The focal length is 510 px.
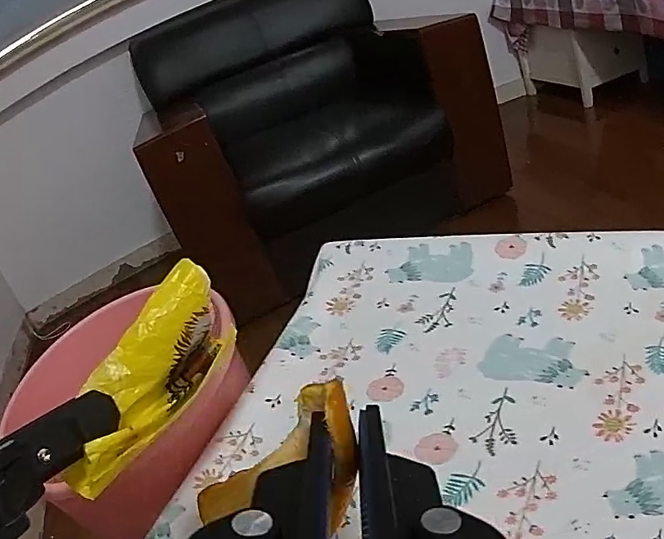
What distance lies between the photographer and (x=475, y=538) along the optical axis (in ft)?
0.226

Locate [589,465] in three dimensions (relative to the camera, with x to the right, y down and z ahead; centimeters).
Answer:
(12.7, 9.6, 21.2)

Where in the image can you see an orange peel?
[327,410]

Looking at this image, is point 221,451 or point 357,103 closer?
point 221,451

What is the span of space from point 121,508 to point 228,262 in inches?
37.41

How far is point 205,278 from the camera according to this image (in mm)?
196

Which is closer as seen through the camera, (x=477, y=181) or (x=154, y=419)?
(x=154, y=419)

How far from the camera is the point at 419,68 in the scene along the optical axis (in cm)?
120.8

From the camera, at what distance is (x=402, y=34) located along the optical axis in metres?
1.204

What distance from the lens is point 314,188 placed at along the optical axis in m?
1.179

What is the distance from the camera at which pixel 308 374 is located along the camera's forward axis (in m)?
0.337

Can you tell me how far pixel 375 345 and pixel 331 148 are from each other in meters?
0.949

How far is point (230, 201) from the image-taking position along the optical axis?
1.146m

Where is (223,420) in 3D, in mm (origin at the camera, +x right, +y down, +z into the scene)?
(-74, 101, 323)

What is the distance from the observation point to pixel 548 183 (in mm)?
1425

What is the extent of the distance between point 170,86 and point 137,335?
4.936 feet

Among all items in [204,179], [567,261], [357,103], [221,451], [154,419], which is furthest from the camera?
[357,103]

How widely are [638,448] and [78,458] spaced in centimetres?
25.1
